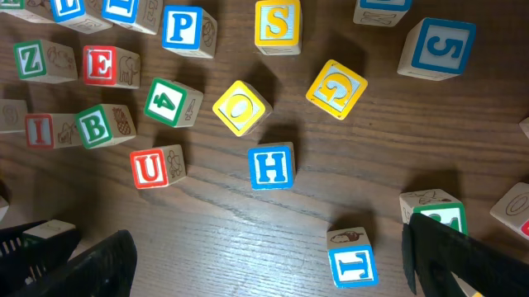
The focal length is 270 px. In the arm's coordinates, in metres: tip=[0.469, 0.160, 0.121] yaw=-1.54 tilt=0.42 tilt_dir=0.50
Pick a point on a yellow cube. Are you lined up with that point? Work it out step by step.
Yellow cube: pixel (339, 86)
Going straight down, the gripper lands at: (289, 188)
Offset right in the image ≈ 0.031 m
Offset up in the image ≈ 0.070 m
Image right, in the arm's axes = (cos(yaw), sin(yaw)) = (cos(-1.54), sin(-1.54)) = (0.031, -1.000)
Image up, in the arm's axes = (-sin(yaw), cos(yaw)) = (1.000, 0.031)
Move = offset right × image right + offset up × image up = 0.031 × (0.031, -1.000) + 0.070 × (1.000, 0.031) = (0.071, -0.029) m
Goal = tip + move = (0.469, 0.160) + (0.071, -0.029) = (0.540, 0.131) m
Distance to move = √(0.071² + (-0.029)²) = 0.077 m
Lined up (within 0.02 m)? 0.077 ≥ 0.02, so no
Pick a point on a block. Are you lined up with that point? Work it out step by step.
Block: pixel (440, 40)
Going straight down, the gripper lands at: (289, 188)
Offset right in the image ≈ 0.090 m
Offset up in the image ≈ 0.096 m
Image right, in the arm's axes = (cos(yaw), sin(yaw)) = (cos(-1.54), sin(-1.54)) = (0.031, -1.000)
Image up, in the arm's axes = (-sin(yaw), cos(yaw)) = (1.000, 0.031)
Move = offset right × image right + offset up × image up = 0.090 × (0.031, -1.000) + 0.096 × (1.000, 0.031) = (0.099, -0.087) m
Goal = tip + move = (0.469, 0.160) + (0.099, -0.087) = (0.568, 0.073) m
Distance to move = √(0.099² + (-0.087)²) = 0.132 m
Lined up (within 0.02 m)? 0.132 ≥ 0.02, so no
